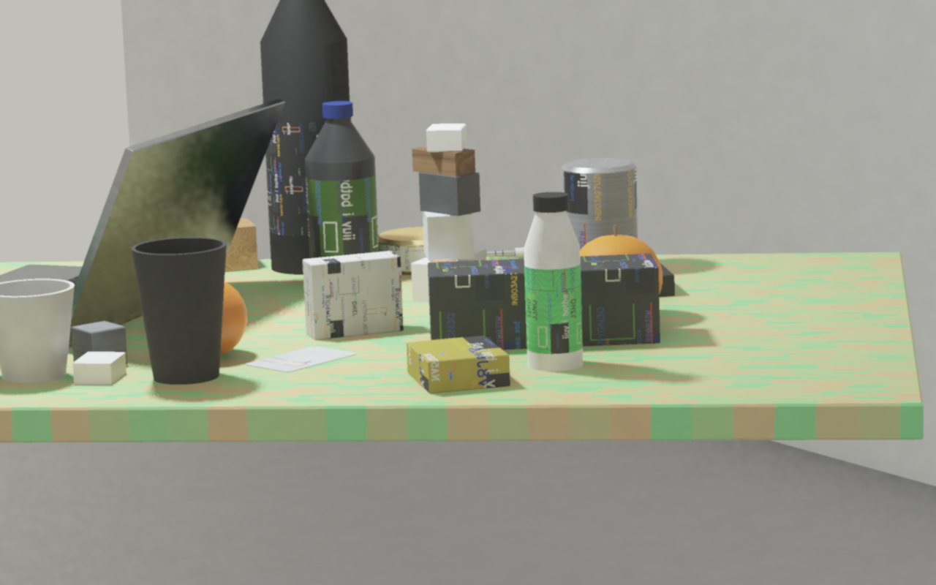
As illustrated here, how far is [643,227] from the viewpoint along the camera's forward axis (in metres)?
5.898

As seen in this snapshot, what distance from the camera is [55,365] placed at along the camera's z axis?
2.449m

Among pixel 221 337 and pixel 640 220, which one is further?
pixel 640 220

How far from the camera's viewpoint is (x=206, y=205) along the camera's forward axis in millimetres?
2724

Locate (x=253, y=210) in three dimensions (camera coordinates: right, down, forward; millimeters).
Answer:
(-541, -207, 7193)

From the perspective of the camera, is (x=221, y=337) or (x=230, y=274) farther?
(x=230, y=274)

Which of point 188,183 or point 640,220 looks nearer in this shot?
point 188,183

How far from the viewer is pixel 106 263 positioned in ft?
8.413

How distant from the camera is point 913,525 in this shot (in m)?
5.042

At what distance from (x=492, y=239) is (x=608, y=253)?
377.5cm

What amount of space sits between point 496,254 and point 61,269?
44.4 centimetres

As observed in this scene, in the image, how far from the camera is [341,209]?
279.3 cm

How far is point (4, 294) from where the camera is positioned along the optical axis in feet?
8.139

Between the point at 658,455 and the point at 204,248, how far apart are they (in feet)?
10.479

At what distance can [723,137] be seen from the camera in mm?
5646

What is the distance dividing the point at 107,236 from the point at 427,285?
33.8 centimetres

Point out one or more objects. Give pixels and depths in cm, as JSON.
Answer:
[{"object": "bottle", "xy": [341, 188], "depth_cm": 278.9}]

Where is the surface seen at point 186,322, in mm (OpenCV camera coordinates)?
(-237, 25, 2402)
